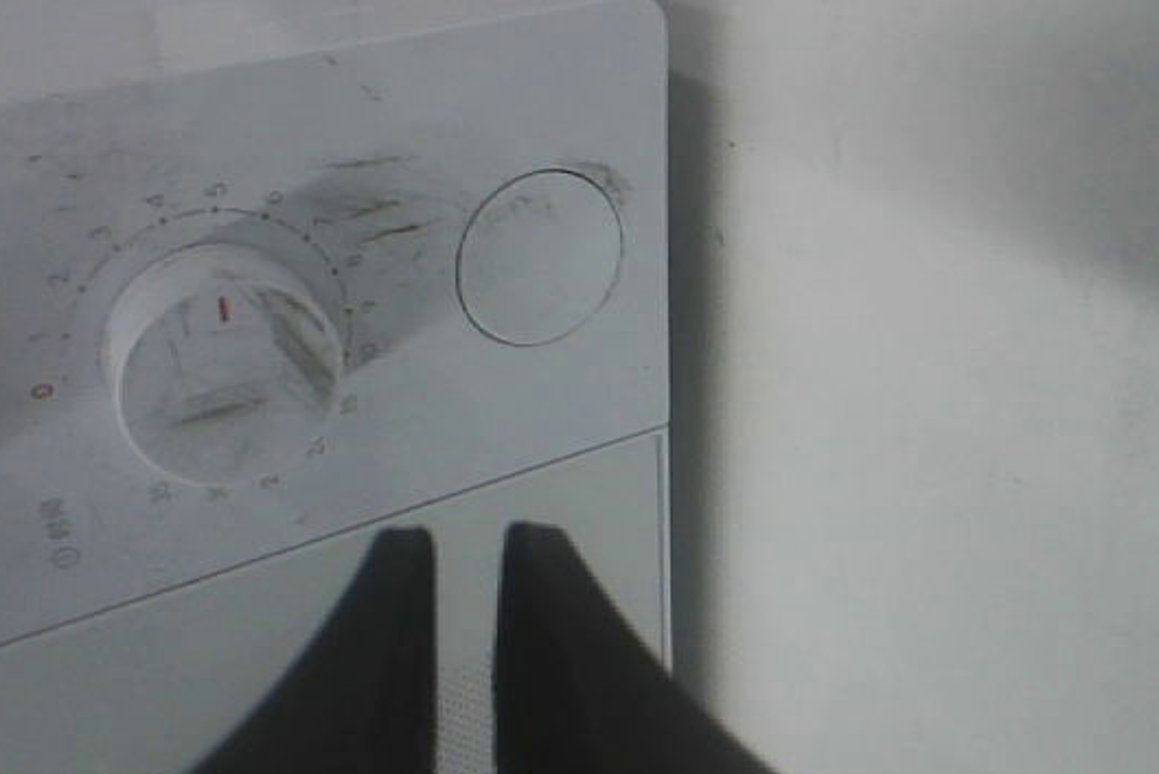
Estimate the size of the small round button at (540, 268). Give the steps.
Actual size ≈ 3.4 cm
Endpoints: (540, 172), (540, 343)
Size in pixels = 343 - 172 = 171 px
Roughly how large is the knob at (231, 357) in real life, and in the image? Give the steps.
Actual size ≈ 3.6 cm
Endpoints: (112, 392), (336, 328)
Size in pixels = sqrt((336 - 112)^2 + (392 - 328)^2) = 233 px
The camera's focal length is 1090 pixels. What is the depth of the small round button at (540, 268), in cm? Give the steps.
Depth = focal length * actual size / size in pixels = 1090 * 3.4 / 171 = 21.7 cm
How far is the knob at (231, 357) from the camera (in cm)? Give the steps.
Depth = focal length * actual size / size in pixels = 1090 * 3.6 / 233 = 16.8 cm
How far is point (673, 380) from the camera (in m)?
0.267
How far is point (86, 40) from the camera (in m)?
0.195
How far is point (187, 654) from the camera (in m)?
0.211
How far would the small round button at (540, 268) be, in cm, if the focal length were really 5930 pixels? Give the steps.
Depth = focal length * actual size / size in pixels = 5930 * 3.4 / 171 = 117.9 cm
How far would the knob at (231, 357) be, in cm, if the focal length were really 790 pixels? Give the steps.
Depth = focal length * actual size / size in pixels = 790 * 3.6 / 233 = 12.2 cm
